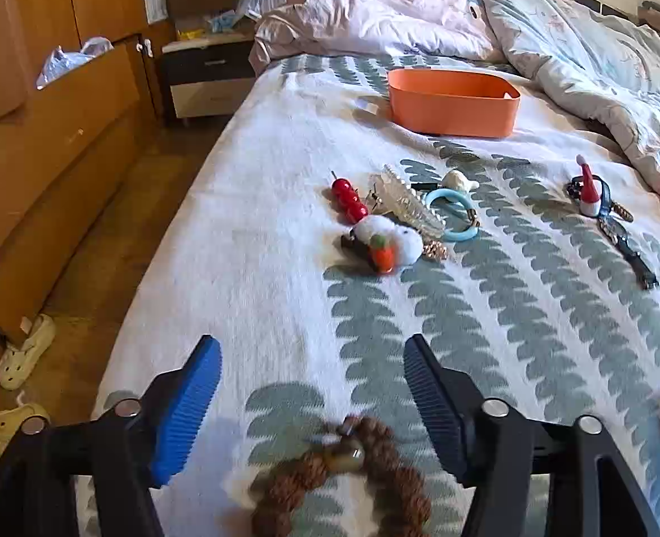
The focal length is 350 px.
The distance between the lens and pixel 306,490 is 15 centimetres.
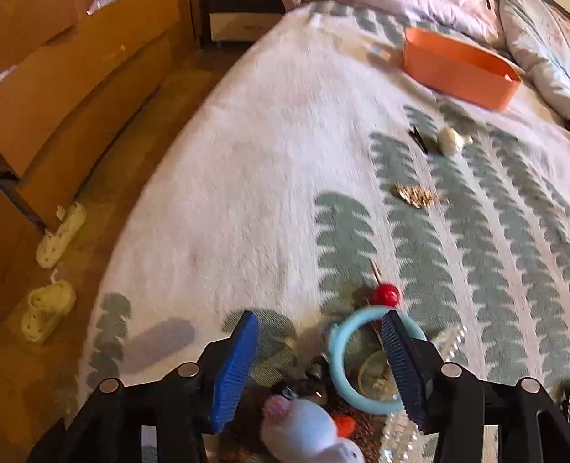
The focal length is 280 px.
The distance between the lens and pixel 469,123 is 29 centimetres.
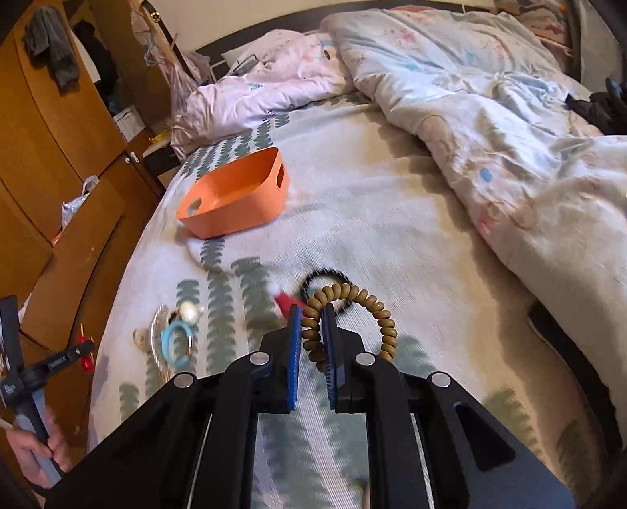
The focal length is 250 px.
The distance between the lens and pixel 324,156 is 47 centimetres.
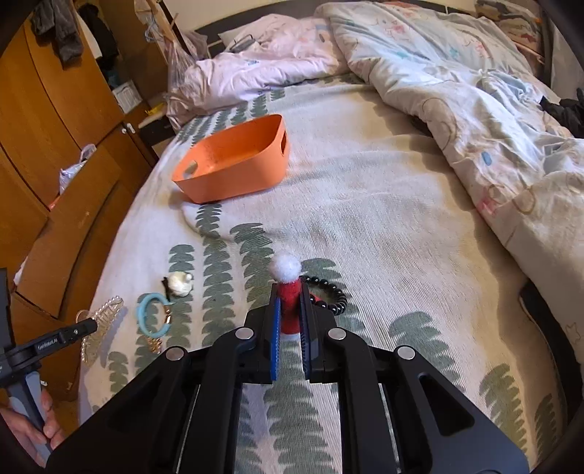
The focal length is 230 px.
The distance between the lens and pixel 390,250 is 23 centimetres.
